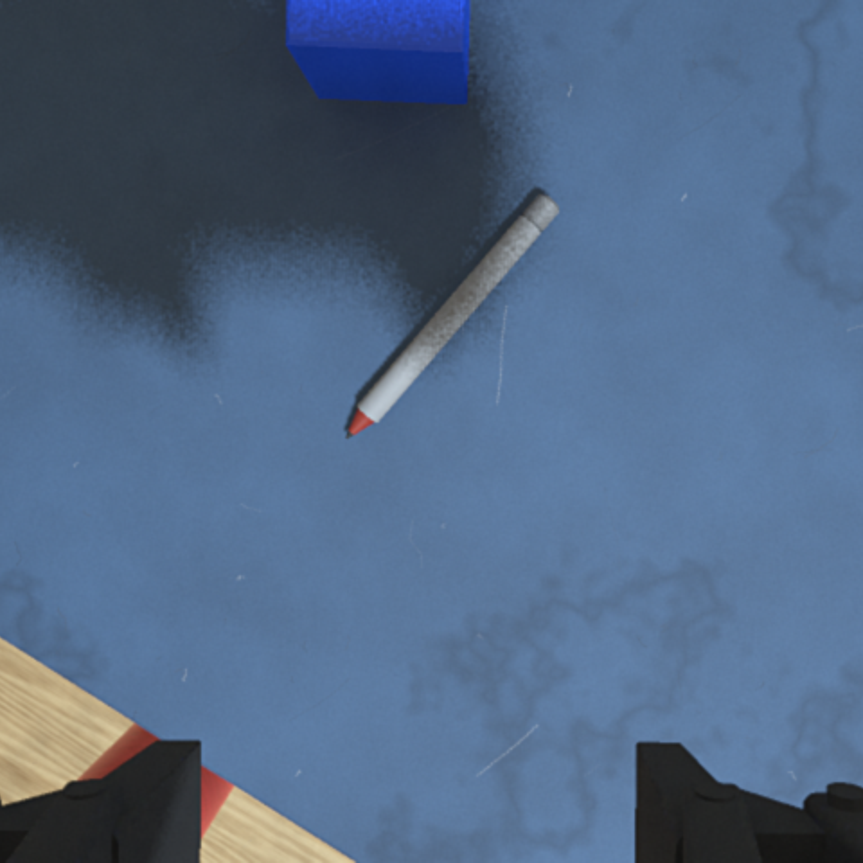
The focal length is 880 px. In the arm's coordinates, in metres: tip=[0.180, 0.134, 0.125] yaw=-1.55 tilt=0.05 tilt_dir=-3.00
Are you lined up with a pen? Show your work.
Pen: at (453, 313)
Going straight down, the gripper lands at: (457, 579)
Offset right in the image ≈ -0.001 m
Offset up in the image ≈ 0.081 m
Image right, in the arm's axes = (cos(yaw), sin(yaw)) = (cos(-1.55), sin(-1.55)) = (0.021, -1.000)
Image up, in the arm's axes = (-sin(yaw), cos(yaw)) = (1.000, 0.021)
Move = offset right × image right + offset up × image up = -0.001 × (0.021, -1.000) + 0.081 × (1.000, 0.021) = (0.081, 0.003) m
New position = tip + move = (0.180, 0.134) + (0.081, 0.003) = (0.261, 0.137) m
Distance to move = √(0.081² + 0.003²) = 0.081 m
Lined up (within 0.02 m)? 0.081 ≥ 0.02, so no
